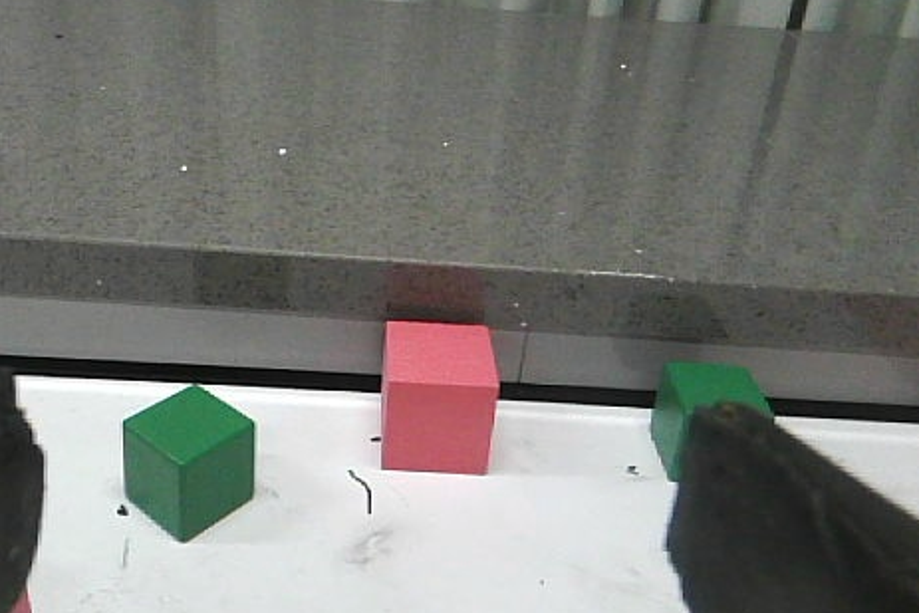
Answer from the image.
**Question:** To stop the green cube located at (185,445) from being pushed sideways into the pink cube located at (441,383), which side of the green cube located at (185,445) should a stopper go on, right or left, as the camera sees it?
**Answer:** right

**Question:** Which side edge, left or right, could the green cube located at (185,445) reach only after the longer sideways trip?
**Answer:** right

